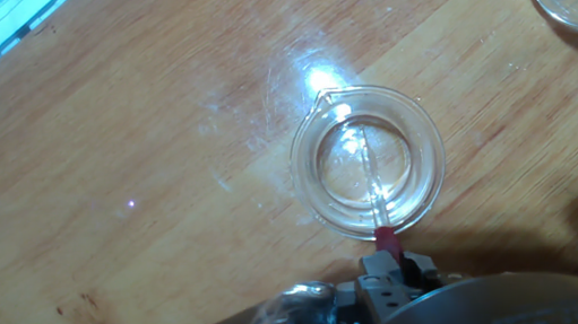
Input: Checking: how far is the point at (x=221, y=212) from the point at (x=379, y=105) (cm)? Return JSON.
Output: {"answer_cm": 12.4}
Input: The point at (x=221, y=212) closer than 50 centimetres to the lens? Return JSON.
Output: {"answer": true}
Input: Please tell me the depth of the point at (x=118, y=316) as seen from the camera. (Unit: cm) Return JSON.
Output: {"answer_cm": 34.4}
Input: Q: distance between the point at (x=524, y=50) and the point at (x=118, y=316) (cm)? Return JSON.
Output: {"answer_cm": 31.1}
Input: distance from camera to the point at (x=205, y=254) (cm)? Return JSON.
Output: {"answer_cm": 33.7}
Input: Now find how far the point at (x=205, y=254) is from the point at (x=41, y=148). (Unit: cm) Return JSON.
Output: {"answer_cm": 13.2}
Input: how far away is the point at (x=524, y=50) from the camera in this shot
(Unit: cm) Return JSON.
Output: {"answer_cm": 31.3}
Input: What distance separates the point at (x=41, y=148) from the camera (cm)? Return JSON.
Output: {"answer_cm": 35.1}
